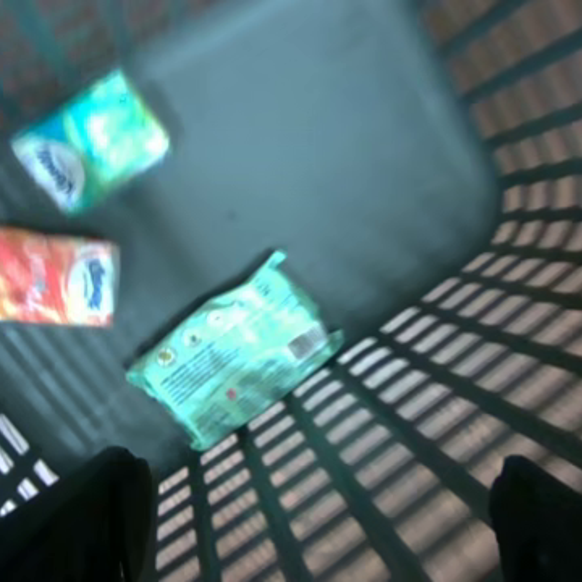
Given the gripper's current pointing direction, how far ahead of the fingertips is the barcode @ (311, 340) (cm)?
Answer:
Projected onto the approach axis, the distance from the fingertips to the barcode @ (311, 340) comes to 23.0 cm.
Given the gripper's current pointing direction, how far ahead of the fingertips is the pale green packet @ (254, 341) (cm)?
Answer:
Projected onto the approach axis, the distance from the fingertips to the pale green packet @ (254, 341) comes to 21.8 cm.
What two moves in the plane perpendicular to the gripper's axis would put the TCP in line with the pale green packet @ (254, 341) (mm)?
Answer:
The in-plane displacement from the gripper axis to the pale green packet @ (254, 341) amounts to 39 mm to the left and 104 mm down.
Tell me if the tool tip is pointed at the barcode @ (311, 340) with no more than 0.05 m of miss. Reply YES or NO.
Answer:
NO
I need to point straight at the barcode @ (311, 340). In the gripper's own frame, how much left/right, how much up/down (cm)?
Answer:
The in-plane displacement from the gripper axis to the barcode @ (311, 340) amounts to 0.3 cm to the left and 11.0 cm down.
